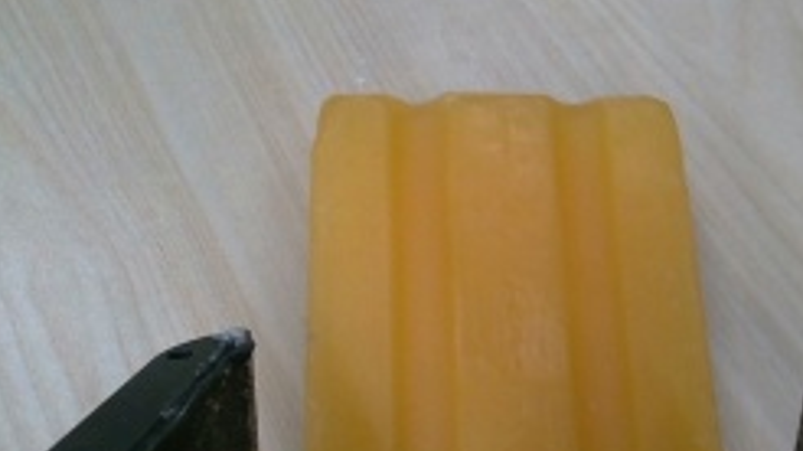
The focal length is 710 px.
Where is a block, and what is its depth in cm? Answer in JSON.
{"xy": [523, 400], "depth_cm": 12.3}
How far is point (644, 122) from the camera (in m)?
0.138
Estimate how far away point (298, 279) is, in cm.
15.6
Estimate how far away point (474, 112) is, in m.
0.137
